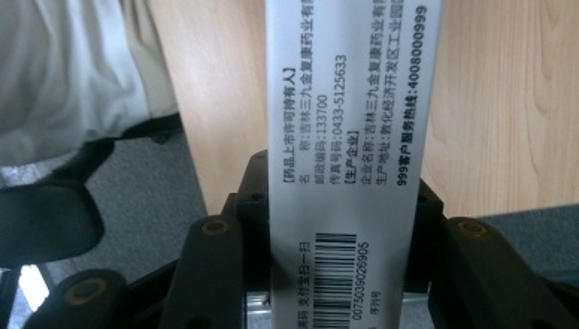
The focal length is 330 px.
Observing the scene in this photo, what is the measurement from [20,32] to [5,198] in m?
0.164

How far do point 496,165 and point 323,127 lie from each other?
1.116 ft

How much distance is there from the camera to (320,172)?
0.068m

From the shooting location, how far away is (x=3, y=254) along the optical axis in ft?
1.142

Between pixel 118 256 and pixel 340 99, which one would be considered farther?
pixel 118 256

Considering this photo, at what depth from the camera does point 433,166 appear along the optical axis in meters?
0.334

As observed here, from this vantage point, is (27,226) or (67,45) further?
(27,226)

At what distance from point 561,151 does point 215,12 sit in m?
0.367

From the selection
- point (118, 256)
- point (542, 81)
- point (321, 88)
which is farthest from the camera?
point (118, 256)

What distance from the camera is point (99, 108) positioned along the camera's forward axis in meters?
0.357

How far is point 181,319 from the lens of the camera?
5.0 centimetres

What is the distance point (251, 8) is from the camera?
0.281 m

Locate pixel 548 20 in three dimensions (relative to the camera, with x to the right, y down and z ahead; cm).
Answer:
(23.0, -12.8, 28.3)

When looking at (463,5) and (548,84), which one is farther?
(548,84)

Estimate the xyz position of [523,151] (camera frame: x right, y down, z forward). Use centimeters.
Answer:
(23.9, -1.3, 32.8)

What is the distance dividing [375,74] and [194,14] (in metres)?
0.269

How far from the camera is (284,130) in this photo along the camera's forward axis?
0.065 meters

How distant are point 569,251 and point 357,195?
4.513 ft

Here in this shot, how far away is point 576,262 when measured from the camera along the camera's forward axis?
1.074m

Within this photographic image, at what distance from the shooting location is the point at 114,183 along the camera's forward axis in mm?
995

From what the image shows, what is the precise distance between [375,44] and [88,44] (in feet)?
1.128

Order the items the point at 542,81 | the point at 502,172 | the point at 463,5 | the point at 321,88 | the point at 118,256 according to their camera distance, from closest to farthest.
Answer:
the point at 321,88
the point at 463,5
the point at 542,81
the point at 502,172
the point at 118,256

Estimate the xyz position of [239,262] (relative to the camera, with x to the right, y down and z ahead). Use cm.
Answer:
(-1.0, 1.9, 6.3)
